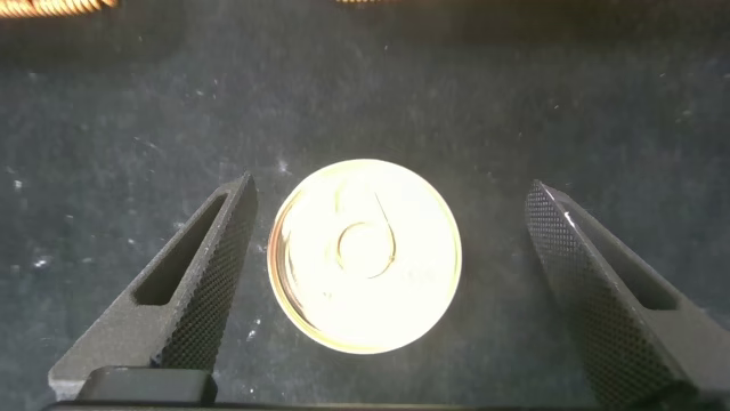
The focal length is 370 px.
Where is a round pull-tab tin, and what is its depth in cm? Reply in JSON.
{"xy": [363, 256], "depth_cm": 12.8}
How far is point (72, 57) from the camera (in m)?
0.163
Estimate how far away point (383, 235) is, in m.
0.128
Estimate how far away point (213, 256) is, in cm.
9.7
